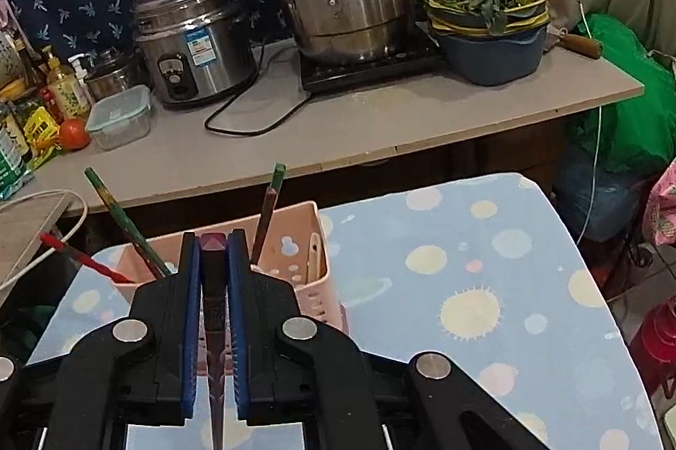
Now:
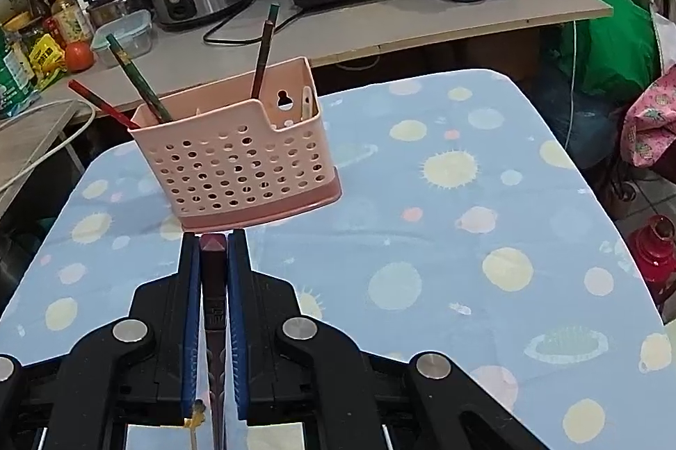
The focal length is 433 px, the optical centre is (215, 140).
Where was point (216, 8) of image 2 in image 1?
[220, 88]
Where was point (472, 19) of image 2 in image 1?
[498, 111]
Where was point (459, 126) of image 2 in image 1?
[482, 253]
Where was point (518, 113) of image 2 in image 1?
[547, 235]
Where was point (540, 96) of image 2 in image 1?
[562, 174]
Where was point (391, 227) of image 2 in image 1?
hidden
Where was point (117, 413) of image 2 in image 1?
on the gripper
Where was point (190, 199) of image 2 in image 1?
hidden
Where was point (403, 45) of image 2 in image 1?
[423, 145]
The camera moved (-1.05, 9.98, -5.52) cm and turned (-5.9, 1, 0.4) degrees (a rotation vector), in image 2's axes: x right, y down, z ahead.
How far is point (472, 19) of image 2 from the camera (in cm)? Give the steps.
In image 1: (498, 111)
Lens distortion: too large to triangulate
Depth by eye ~ 62.3 cm
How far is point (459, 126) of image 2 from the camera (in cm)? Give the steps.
In image 1: (482, 253)
Lens distortion: too large to triangulate
Depth by eye ~ 46.9 cm
